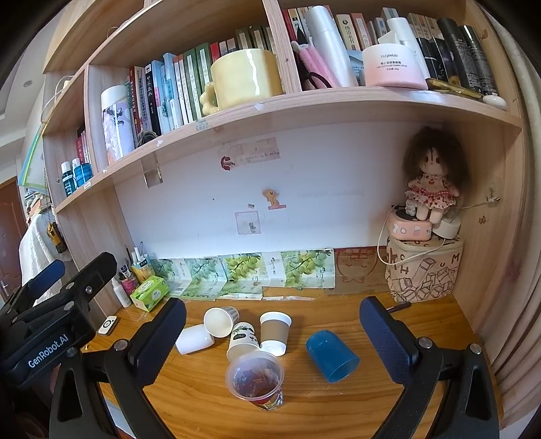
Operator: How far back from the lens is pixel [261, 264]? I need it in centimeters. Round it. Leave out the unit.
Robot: 66
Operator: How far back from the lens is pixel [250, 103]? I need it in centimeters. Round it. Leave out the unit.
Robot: 20
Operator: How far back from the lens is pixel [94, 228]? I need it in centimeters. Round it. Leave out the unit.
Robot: 56
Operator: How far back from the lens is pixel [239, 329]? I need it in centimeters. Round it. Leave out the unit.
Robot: 42
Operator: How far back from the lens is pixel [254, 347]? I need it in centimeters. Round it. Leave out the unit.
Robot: 38
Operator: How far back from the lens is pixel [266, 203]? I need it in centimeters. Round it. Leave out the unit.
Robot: 56
